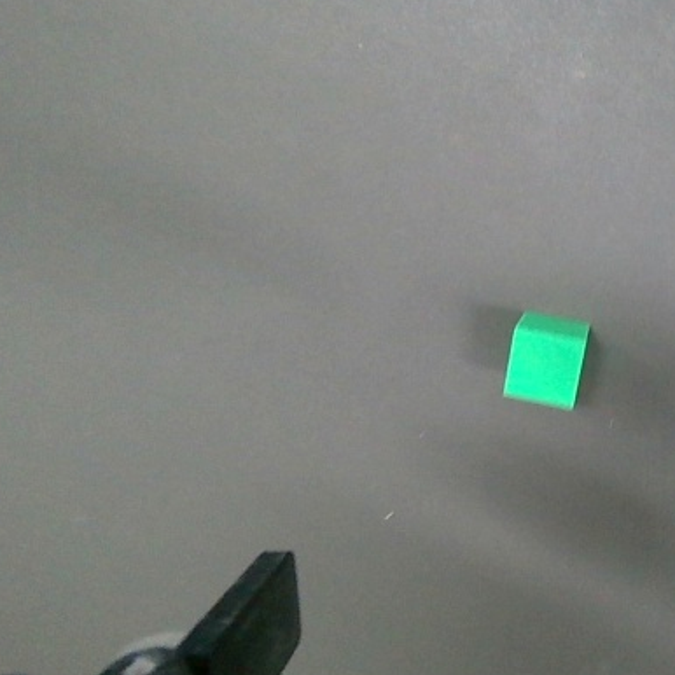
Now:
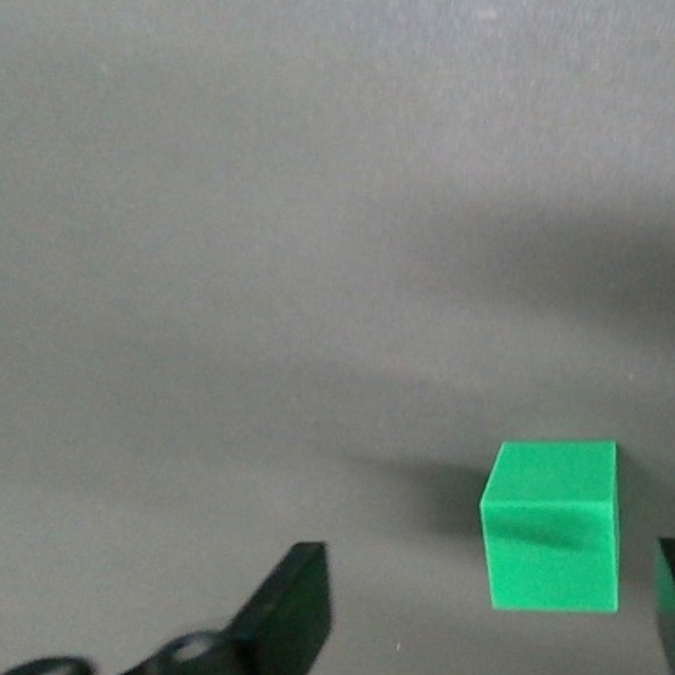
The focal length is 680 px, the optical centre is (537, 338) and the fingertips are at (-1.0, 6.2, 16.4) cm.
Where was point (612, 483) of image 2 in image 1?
[585, 340]
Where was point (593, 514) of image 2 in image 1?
[572, 348]
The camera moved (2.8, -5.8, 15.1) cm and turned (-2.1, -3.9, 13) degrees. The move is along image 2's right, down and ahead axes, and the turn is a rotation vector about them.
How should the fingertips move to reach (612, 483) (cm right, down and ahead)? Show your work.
Match in image 1: (585, 340)
Lens distortion: small
With the camera's turn undone = (585, 340) rotated by (2.1, 3.9, -13) degrees = (628, 299)
Shift in y = 299 - 483 = -184 px
Pixels from centre = 299 - 338 = -39 px
Depth = (focal length * move down - pixels from centre * move ahead) / shift = (680 * (-5.8) - (-39) * 15.1) / (-184) = (-3944 - (-588.9)) / (-184) = -3355.1 / (-184) = 18.2 cm
Right of the camera = (x - centre x) * depth / focal length = (612 - 537) * 18.2 / 680 = 2.0 cm
Down from the camera = (y - centre y) * depth / focal length = (483 - 338) * 18.2 / 680 = 3.9 cm
Offset = (right, down, depth) - fingertips = (2.0, 3.9, 18.2) - (-1.0, 6.2, 16.4) = (3.0, -2.3, 1.8) cm
Is that point where the fingertips would close? no
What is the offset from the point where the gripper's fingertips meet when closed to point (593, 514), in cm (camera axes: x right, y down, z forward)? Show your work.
Match in image 1: (572, 348)
Lens distortion: small
With the camera's turn undone = (572, 348) rotated by (2.1, 3.9, -13) degrees = (617, 310)
Shift in y = 310 - 514 = -204 px
Pixels from centre = 310 - 338 = -28 px
Depth = (focal length * move down - pixels from centre * move ahead) / shift = (680 * (-5.8) - (-28) * 15.1) / (-204) = (-3944 - (-422.8)) / (-204) = -3521.2 / (-204) = 17.3 cm
Right of the camera = (x - centre x) * depth / focal length = (593 - 537) * 17.3 / 680 = 1.4 cm
Down from the camera = (y - centre y) * depth / focal length = (514 - 338) * 17.3 / 680 = 4.5 cm
Offset = (right, down, depth) - fingertips = (1.4, 4.5, 17.3) - (-1.0, 6.2, 16.4) = (2.4, -1.7, 0.9) cm
Is that point where the fingertips would close? maybe
